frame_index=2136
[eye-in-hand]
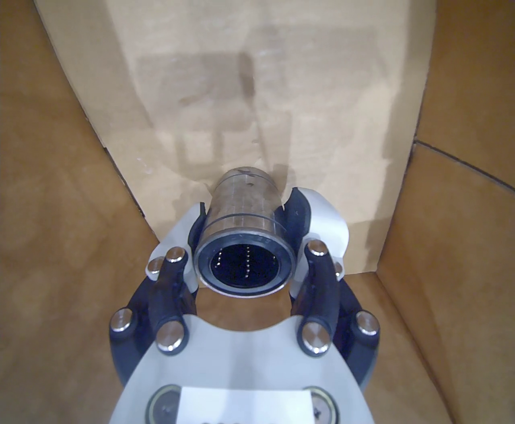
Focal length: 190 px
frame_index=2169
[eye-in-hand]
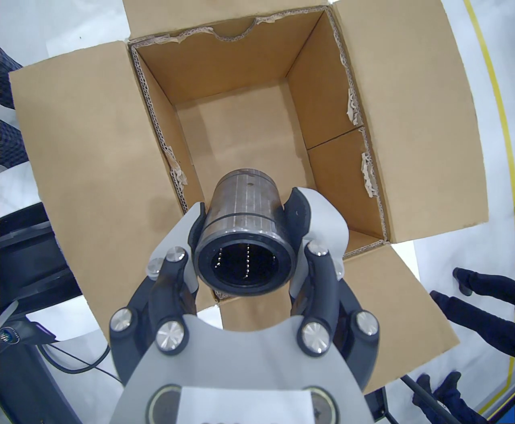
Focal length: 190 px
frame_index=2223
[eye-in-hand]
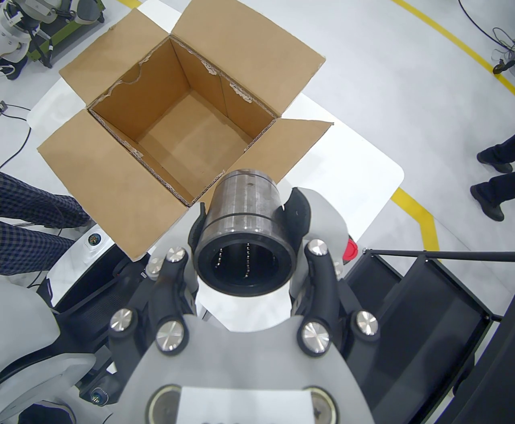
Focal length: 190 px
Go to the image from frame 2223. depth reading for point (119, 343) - 6.1 centimeters
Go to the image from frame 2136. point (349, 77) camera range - 10.7 centimeters
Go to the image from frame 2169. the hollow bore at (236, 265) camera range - 11.2 centimeters
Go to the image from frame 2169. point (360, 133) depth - 22.7 centimeters
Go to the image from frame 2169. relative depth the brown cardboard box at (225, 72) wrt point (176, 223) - 8.2 centimeters
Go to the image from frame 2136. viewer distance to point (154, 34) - 9.5 centimeters
